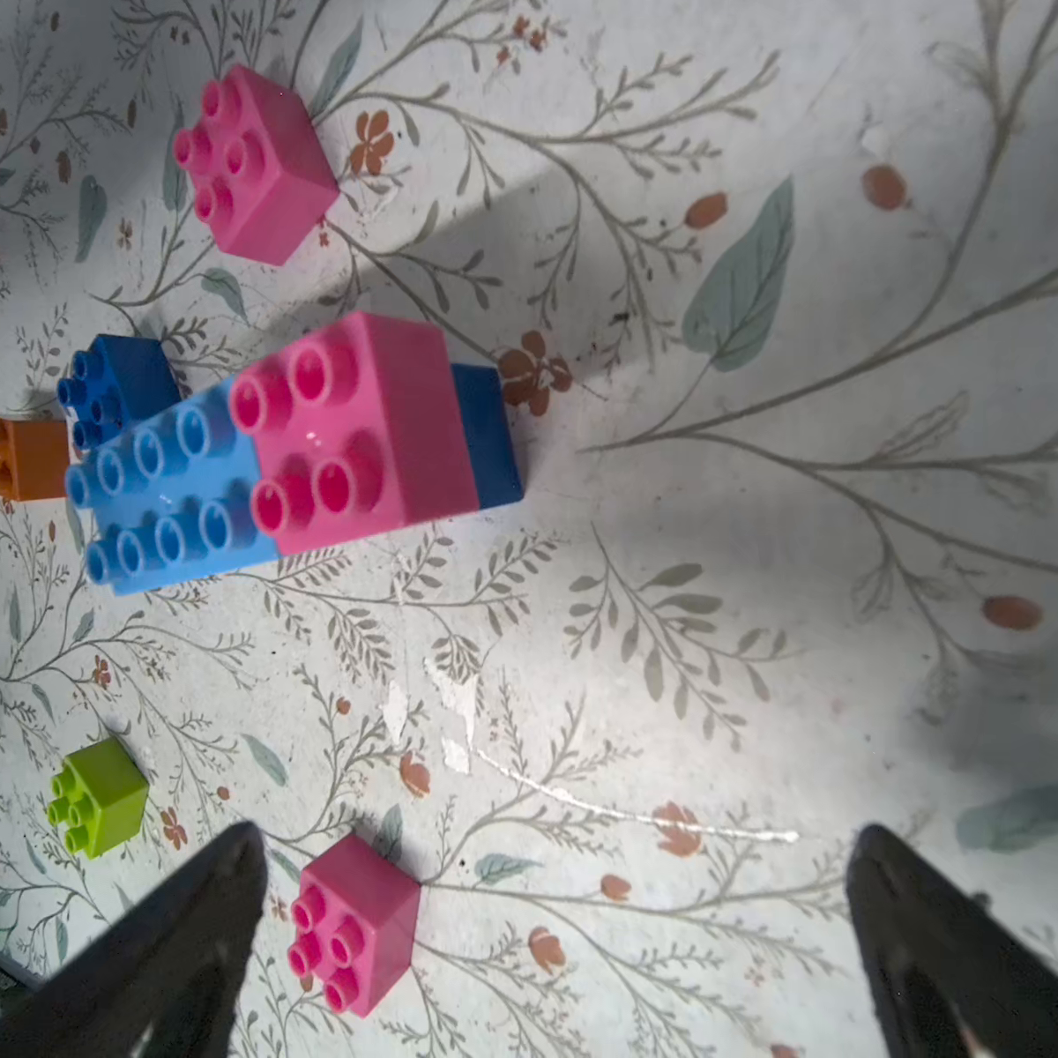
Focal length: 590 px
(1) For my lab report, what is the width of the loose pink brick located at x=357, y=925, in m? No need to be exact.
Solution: roughly 0.04 m
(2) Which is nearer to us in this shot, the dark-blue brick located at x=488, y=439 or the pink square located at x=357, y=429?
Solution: The pink square is nearer.
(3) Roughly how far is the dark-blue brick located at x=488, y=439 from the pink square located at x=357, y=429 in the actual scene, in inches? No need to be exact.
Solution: That's roughly 2 in.
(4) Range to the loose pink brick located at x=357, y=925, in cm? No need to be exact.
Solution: The depth is 17 cm.
